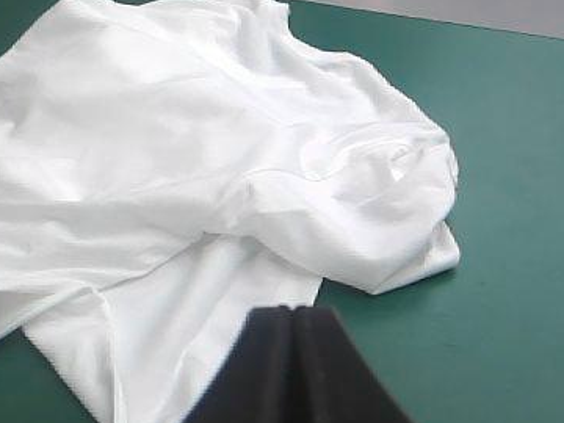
1. Guess how far the spot at pixel column 340, row 99 is from the lens.
The spot at pixel column 340, row 99 sits about 23.9 inches away.
2. How far from the camera would you say the spot at pixel column 503, row 373 is?
Around 15.0 inches.
3. The spot at pixel column 459, row 368 is how far from the camera?
Roughly 15.1 inches from the viewpoint.
4. Does the spot at pixel column 118, row 400 or the spot at pixel column 519, row 55 sit farther from the camera?
The spot at pixel column 519, row 55 is farther.
5. camera to the spot at pixel column 561, row 323 distance pls
The camera is 16.3 inches from the spot at pixel column 561, row 323.
